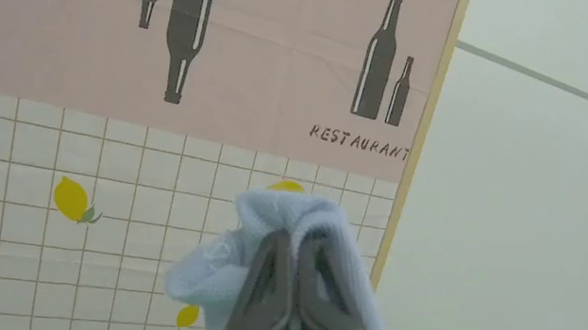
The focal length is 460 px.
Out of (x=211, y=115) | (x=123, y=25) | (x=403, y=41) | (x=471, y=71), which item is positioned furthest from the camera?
(x=471, y=71)

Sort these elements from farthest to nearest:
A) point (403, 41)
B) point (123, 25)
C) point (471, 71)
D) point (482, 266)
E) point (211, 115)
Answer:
point (482, 266) → point (471, 71) → point (403, 41) → point (211, 115) → point (123, 25)

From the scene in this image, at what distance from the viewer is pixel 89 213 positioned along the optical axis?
0.579m

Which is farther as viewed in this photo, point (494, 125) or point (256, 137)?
point (494, 125)

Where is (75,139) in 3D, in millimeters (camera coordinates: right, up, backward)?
(-265, 32, -555)

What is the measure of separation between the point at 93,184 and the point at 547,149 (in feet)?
3.200

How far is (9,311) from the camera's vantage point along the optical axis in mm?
567

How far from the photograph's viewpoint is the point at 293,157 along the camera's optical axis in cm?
66.4

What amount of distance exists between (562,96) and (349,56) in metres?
0.648

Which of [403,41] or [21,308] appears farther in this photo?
[403,41]

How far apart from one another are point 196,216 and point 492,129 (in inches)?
27.07

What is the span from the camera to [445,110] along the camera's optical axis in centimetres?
95.0

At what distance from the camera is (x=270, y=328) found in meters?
0.076

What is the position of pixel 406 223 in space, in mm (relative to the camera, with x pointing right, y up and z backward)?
(236, -124, -970)

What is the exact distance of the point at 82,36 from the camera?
539 mm

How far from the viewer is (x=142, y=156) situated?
0.587 metres

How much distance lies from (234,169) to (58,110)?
22.8 centimetres

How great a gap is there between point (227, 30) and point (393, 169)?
32.4cm

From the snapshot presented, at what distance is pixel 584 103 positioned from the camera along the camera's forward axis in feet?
3.574

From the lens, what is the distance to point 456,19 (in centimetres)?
73.4

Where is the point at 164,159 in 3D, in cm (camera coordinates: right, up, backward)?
(-16.8, 0.7, -59.8)

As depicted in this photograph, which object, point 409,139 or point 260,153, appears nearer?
point 260,153

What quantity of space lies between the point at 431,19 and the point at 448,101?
0.894 feet
